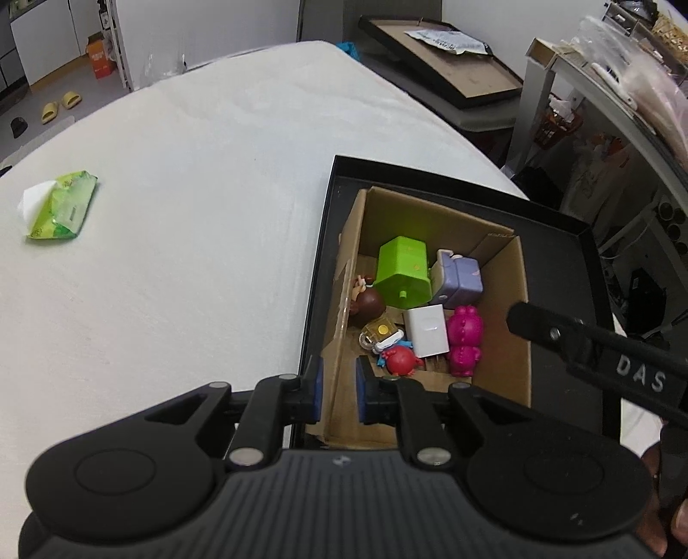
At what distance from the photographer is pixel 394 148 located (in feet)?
1.406

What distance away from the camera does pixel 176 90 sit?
1.476 feet

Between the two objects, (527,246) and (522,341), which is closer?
(522,341)

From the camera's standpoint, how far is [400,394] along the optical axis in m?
0.093

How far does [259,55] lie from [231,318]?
0.572 meters

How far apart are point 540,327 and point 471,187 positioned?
0.310 metres

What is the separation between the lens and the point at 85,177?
0.312 m

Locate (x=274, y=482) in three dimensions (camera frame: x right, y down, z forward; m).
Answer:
(-0.012, 0.037, 0.051)

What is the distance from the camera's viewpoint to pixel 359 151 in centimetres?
41.5

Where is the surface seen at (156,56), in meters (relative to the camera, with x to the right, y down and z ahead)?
(-0.809, -1.014, 0.957)

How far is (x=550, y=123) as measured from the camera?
49.2 cm

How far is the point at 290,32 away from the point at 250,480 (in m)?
1.877

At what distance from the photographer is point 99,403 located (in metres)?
0.226

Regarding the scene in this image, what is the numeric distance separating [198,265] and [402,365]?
22.2 centimetres

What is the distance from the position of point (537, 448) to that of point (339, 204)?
339mm

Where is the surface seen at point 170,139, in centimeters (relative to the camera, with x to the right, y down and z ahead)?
(-25.1, -21.6, 38.9)

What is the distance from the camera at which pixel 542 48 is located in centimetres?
28.6

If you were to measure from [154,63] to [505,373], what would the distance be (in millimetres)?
1574

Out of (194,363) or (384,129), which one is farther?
(384,129)

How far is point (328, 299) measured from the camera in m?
0.304

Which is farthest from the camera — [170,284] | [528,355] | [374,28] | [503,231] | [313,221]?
[374,28]

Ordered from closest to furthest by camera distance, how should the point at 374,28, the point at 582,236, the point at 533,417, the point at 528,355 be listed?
1. the point at 533,417
2. the point at 528,355
3. the point at 582,236
4. the point at 374,28
